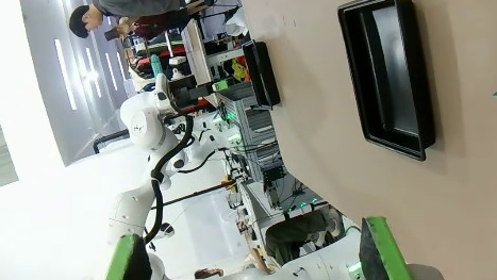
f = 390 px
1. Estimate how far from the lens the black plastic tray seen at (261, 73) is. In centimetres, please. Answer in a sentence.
The camera is 96.1 cm from the black plastic tray seen at (261, 73).
